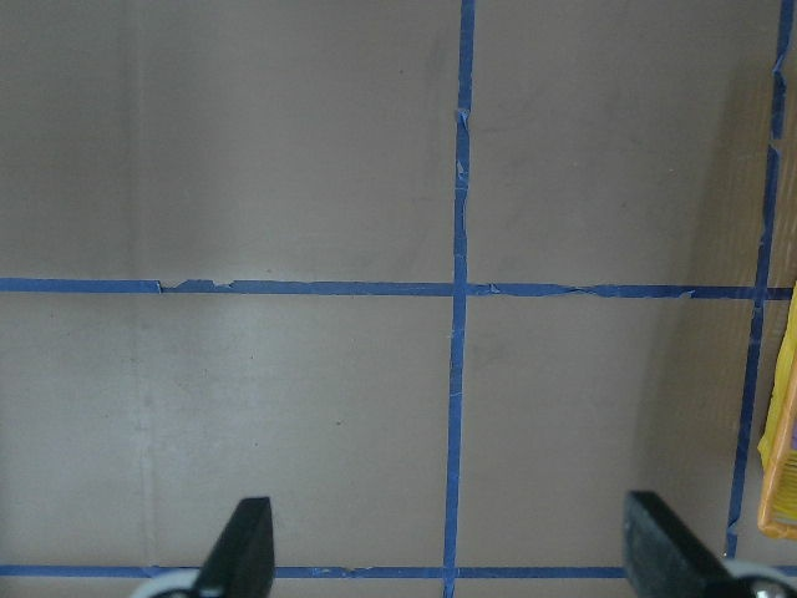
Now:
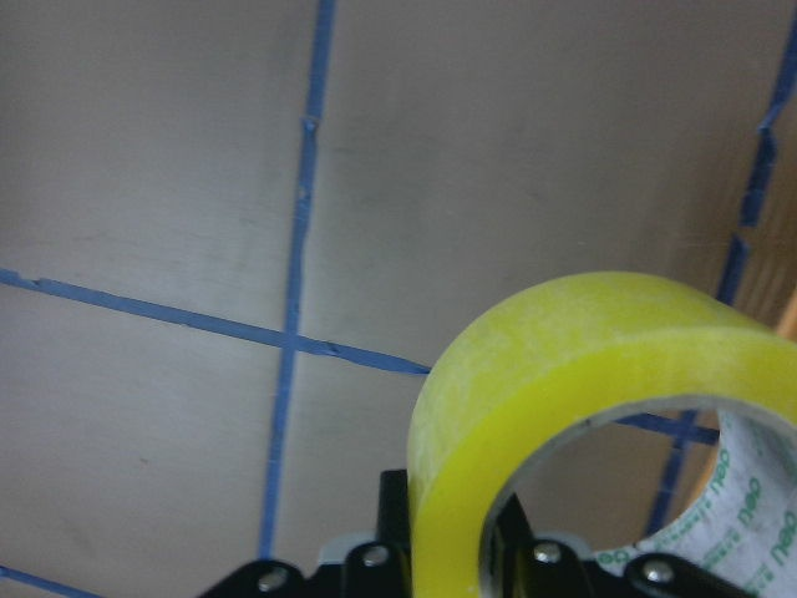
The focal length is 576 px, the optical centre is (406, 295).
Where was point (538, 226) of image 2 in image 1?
[639, 163]
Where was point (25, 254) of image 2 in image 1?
[217, 262]
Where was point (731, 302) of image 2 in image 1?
[776, 193]
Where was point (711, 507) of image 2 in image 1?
out of view
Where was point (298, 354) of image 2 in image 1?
[467, 298]
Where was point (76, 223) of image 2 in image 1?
[265, 226]
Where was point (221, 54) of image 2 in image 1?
[383, 71]
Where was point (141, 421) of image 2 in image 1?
[335, 387]
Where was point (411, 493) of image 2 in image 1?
on the gripper
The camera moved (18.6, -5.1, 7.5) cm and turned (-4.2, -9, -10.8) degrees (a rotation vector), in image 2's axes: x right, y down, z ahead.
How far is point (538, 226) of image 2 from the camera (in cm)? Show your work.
Match in image 1: (639, 163)
Lens distortion: small
Without the rotation = (639, 163) rotated by (4.2, 9, 10.8) degrees = (785, 165)
Parallax in x = 785 - 538 = 247 px
Pixels from centre = 785 - 406 = 379 px
Depth = (focal length * move right - pixels from centre * move ahead) / parallax = (576 * 18.6 - 379 * 7.5) / 247 = (10713.6 - 2842.5) / 247 = 7871.1 / 247 = 31.9 cm
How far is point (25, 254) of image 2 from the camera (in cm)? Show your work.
Match in image 1: (217, 262)
Lens distortion: small
Without the rotation = (217, 262) rotated by (4.2, 9, 10.8) degrees = (324, 196)
Parallax in x = 324 - 25 = 299 px
Pixels from centre = 324 - 406 = -82 px
Depth = (focal length * move right - pixels from centre * move ahead) / parallax = (576 * 18.6 - (-82) * 7.5) / 299 = (10713.6 - (-615)) / 299 = 11328.6 / 299 = 37.9 cm
